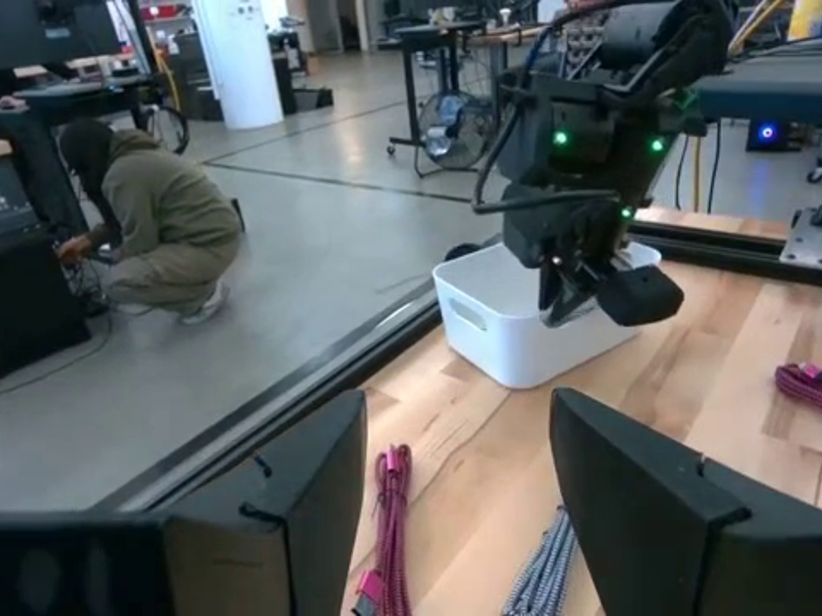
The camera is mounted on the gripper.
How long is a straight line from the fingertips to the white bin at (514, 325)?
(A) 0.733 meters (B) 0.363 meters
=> B
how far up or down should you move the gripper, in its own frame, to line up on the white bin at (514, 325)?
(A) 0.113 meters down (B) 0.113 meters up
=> A
